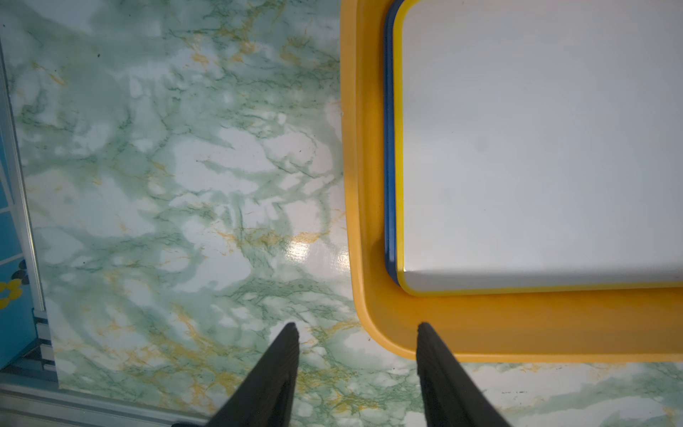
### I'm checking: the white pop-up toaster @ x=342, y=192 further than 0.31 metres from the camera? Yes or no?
I can't find the white pop-up toaster in this picture.

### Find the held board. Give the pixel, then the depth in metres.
This photo doesn't show any held board.

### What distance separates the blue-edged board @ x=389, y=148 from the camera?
0.18 metres

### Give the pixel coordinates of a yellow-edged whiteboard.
x=535, y=148

